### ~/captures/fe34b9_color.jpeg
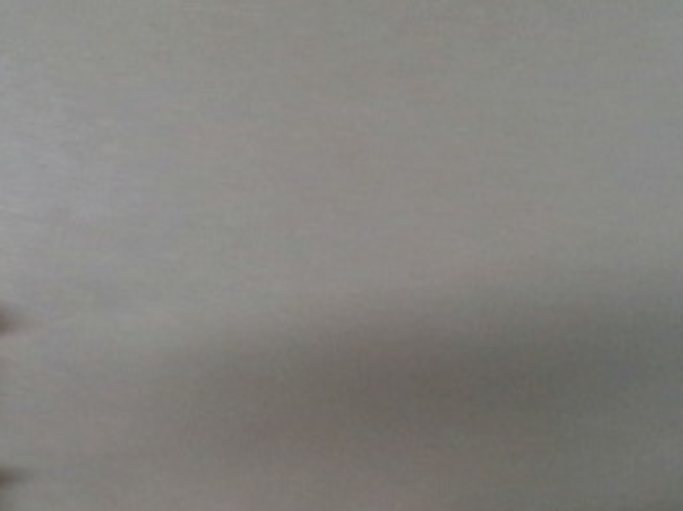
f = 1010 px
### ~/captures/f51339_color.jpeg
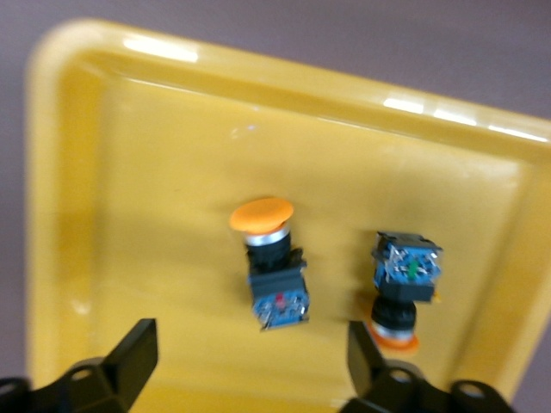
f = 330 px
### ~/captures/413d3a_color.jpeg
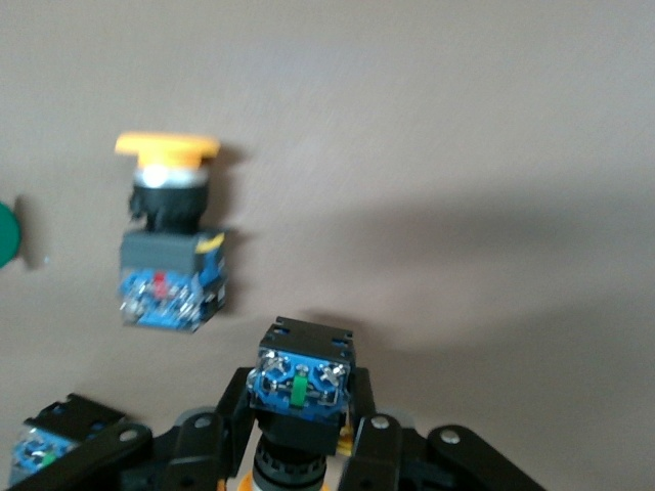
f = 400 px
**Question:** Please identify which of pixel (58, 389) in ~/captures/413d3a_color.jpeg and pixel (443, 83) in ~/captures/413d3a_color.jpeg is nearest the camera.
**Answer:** pixel (443, 83) in ~/captures/413d3a_color.jpeg

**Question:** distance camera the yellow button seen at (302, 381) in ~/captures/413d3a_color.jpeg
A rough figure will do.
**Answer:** 137 millimetres

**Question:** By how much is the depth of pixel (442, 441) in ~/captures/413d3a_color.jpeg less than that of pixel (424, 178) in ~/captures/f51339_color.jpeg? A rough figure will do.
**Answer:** 117 millimetres

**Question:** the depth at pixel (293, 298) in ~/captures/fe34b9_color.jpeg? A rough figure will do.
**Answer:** 233 millimetres

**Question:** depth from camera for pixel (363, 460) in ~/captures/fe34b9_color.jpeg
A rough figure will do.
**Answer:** 235 millimetres

